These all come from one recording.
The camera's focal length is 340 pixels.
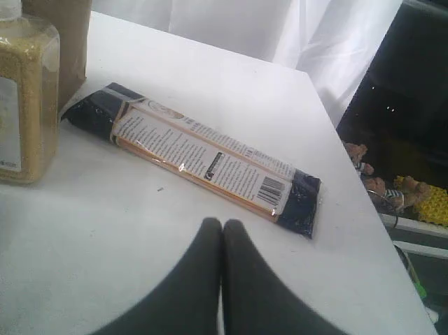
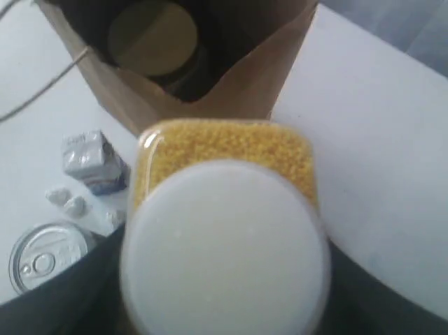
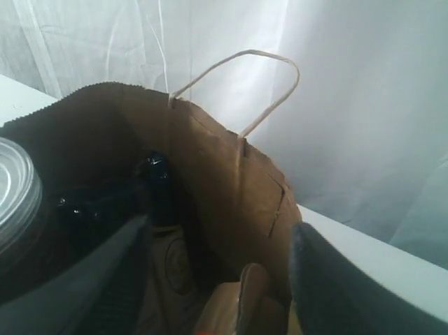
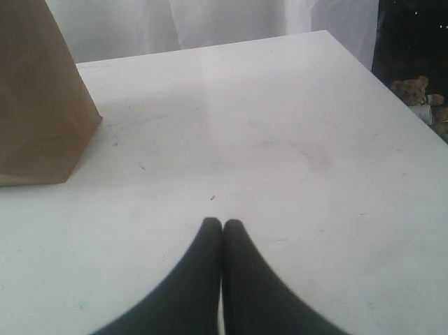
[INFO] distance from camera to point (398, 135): 396 mm
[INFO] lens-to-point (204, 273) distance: 82 mm
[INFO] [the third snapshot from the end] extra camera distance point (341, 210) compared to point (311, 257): 394 mm
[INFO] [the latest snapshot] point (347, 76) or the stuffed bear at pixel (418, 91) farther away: the stuffed bear at pixel (418, 91)
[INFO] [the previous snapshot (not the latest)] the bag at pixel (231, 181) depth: 240 mm
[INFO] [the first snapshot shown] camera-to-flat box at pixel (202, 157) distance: 375 mm
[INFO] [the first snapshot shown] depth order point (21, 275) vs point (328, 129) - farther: point (328, 129)
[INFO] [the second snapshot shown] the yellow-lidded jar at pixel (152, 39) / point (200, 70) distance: 60 mm
